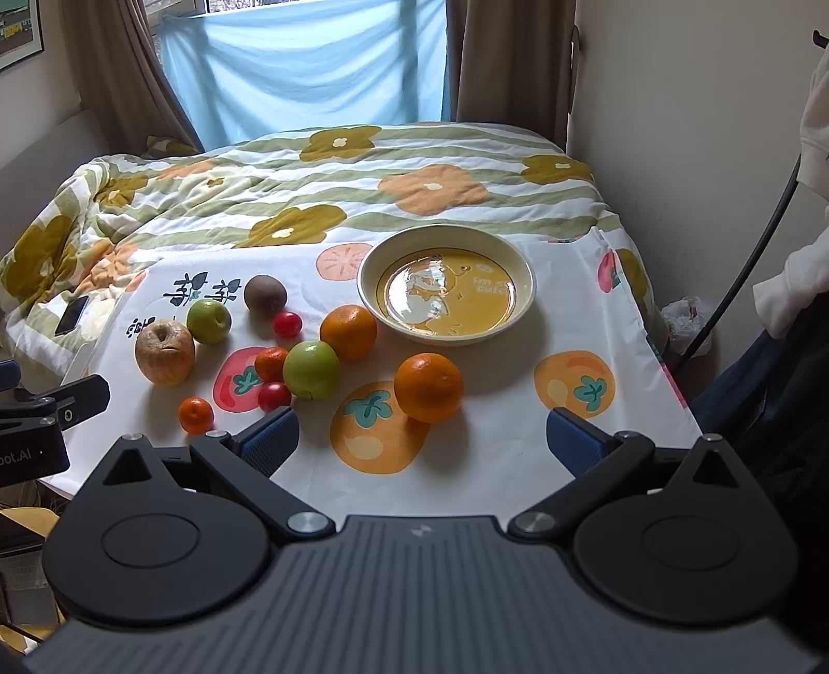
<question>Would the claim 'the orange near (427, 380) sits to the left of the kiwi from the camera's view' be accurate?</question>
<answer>no</answer>
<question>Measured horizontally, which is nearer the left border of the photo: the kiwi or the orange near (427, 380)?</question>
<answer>the kiwi</answer>
